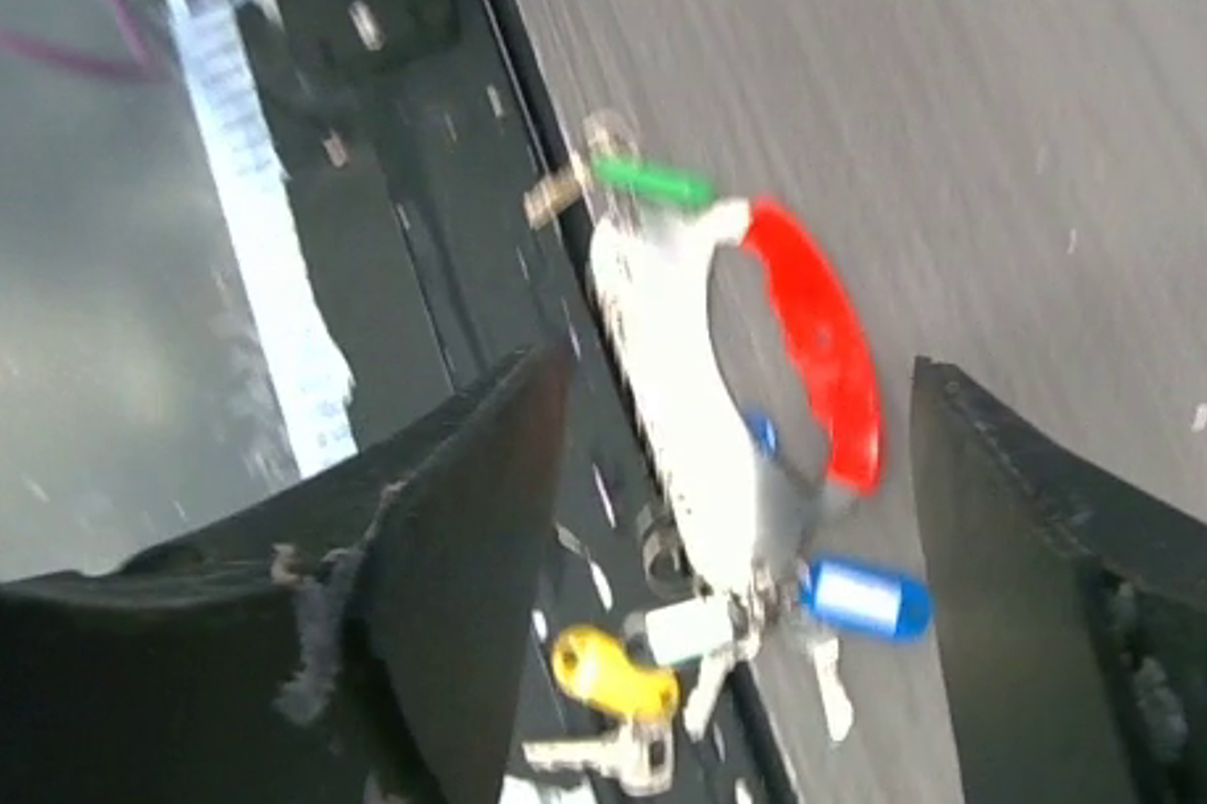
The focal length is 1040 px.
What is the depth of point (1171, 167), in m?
0.402
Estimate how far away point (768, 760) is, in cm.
37.2
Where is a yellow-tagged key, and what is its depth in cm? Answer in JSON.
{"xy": [599, 678], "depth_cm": 37.6}
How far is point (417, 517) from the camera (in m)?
0.088
